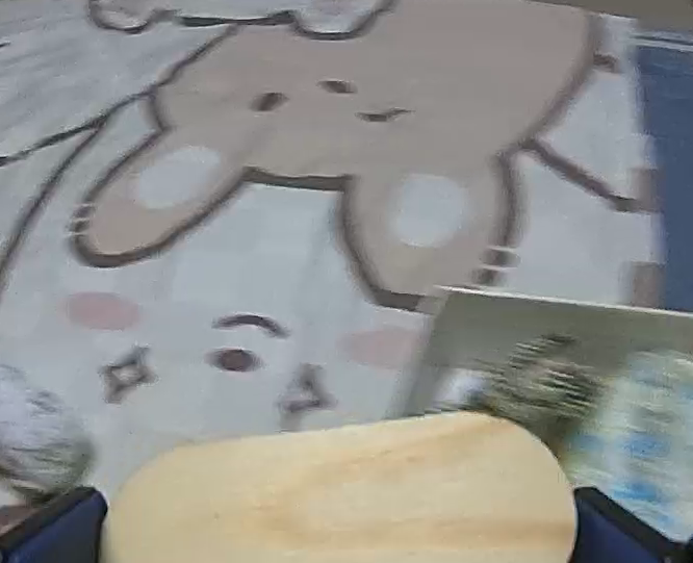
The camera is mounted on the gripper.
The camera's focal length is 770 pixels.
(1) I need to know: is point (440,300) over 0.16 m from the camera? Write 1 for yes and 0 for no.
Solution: 1
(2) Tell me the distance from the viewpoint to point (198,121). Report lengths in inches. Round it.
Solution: 21
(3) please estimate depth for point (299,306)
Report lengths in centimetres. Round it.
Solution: 40
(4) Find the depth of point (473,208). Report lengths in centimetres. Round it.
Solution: 44
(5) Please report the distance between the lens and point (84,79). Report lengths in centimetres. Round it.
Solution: 61
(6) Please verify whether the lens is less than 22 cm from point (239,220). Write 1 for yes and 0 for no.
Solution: 0
